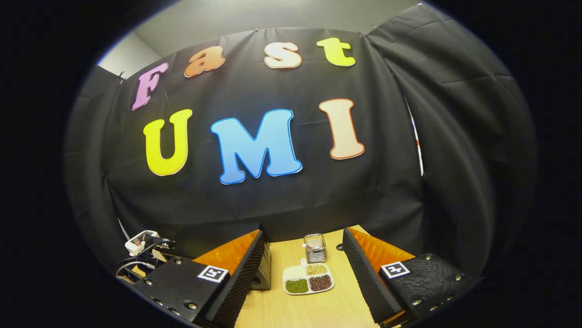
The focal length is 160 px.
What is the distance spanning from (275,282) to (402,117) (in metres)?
0.977

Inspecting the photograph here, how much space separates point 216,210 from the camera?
0.620 metres

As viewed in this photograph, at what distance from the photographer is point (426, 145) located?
551 mm

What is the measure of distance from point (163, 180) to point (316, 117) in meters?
0.767

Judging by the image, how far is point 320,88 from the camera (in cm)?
62.6

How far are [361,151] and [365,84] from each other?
38.8 cm

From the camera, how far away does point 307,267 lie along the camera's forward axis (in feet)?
1.500

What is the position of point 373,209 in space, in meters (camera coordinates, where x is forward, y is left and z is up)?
(0.682, -0.407, -0.256)

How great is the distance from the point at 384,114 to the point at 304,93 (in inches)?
15.54

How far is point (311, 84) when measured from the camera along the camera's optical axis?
621 millimetres

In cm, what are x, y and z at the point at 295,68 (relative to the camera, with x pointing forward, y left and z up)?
(61.2, -1.5, 50.0)

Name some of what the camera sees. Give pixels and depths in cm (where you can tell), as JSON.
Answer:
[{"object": "oven", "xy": [264, 272], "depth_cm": 36.2}, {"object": "table", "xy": [307, 317]}, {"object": "divided plate", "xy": [308, 280], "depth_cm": 39.0}, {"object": "small glass jar", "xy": [315, 247]}]

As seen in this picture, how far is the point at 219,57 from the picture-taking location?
0.572 m

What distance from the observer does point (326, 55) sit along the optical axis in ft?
2.049

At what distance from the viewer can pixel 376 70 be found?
0.623 m
